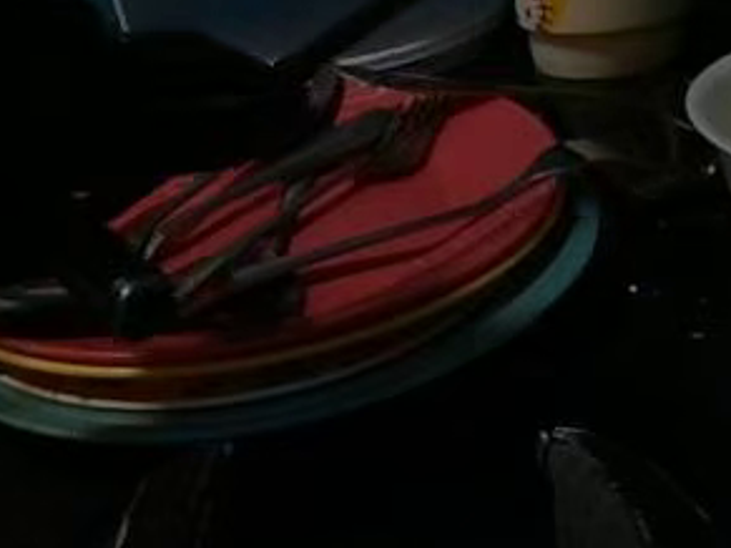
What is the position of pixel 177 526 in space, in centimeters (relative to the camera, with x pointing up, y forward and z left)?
(-2.2, 8.5, 1.6)

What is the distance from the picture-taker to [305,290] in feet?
0.892

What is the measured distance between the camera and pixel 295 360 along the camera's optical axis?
0.816ft

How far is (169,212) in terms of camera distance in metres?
0.349

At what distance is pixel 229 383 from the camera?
24.8cm

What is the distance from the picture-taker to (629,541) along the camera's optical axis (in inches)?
3.34

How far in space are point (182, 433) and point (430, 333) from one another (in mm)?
68

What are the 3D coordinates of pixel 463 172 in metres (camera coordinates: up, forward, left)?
(0.034, 0.348, -0.032)

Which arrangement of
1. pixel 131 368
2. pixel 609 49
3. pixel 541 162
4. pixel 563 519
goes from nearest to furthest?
pixel 563 519 → pixel 131 368 → pixel 541 162 → pixel 609 49

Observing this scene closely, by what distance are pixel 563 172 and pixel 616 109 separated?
0.465 feet

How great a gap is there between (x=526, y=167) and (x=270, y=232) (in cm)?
8.3

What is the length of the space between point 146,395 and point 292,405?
37 millimetres

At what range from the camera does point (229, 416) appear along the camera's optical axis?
0.248m

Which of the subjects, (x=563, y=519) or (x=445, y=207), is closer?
(x=563, y=519)

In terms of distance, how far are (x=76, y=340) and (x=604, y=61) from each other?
31.1 cm

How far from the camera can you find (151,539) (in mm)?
83

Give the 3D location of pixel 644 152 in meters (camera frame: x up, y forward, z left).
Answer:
(0.045, 0.388, -0.103)

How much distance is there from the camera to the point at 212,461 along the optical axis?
10.0 cm

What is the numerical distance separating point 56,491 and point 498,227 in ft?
0.461

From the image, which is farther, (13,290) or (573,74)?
(573,74)

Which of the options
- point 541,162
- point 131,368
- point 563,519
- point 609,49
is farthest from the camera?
point 609,49

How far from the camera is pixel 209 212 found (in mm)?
348
